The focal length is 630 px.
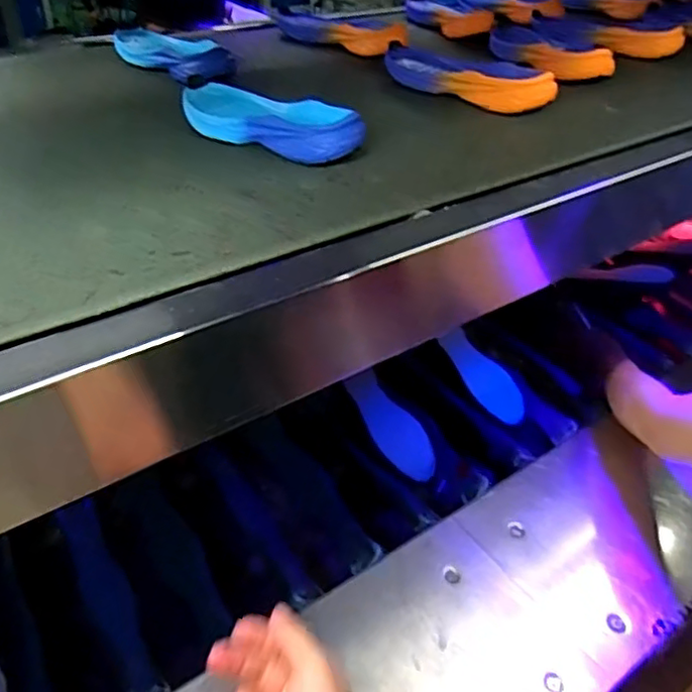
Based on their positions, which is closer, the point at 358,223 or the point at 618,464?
the point at 358,223

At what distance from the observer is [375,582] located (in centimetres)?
69.2

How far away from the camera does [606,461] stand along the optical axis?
35.72 inches

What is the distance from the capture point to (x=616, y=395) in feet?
2.809

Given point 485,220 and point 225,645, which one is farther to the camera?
point 485,220

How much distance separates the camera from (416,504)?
2.633ft

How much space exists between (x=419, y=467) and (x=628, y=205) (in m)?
0.432

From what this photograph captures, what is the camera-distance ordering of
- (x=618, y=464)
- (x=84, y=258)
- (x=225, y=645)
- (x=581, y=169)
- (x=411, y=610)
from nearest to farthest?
(x=225, y=645) → (x=84, y=258) → (x=581, y=169) → (x=411, y=610) → (x=618, y=464)

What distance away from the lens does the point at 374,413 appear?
0.864m

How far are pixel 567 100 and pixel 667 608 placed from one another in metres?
0.594

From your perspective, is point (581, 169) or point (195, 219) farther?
point (581, 169)

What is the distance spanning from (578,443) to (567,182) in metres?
0.448

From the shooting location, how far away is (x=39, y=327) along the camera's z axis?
1.258 ft

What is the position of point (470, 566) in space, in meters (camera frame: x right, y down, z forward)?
(0.138, 0.244, 0.719)

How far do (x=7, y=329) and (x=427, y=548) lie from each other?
1.697 feet

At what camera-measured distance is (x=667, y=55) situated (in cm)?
96.0

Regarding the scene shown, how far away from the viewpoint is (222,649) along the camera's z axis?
0.402 m

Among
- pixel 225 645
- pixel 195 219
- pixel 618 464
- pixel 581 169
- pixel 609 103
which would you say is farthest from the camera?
pixel 618 464

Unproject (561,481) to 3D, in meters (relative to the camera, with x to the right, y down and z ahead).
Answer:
(0.276, 0.173, 0.829)

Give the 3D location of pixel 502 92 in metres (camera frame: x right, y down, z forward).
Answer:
(0.182, -0.295, 0.722)

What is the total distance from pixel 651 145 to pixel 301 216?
0.397 metres

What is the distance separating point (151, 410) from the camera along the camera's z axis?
0.686 meters

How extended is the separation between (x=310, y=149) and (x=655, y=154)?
0.350 m
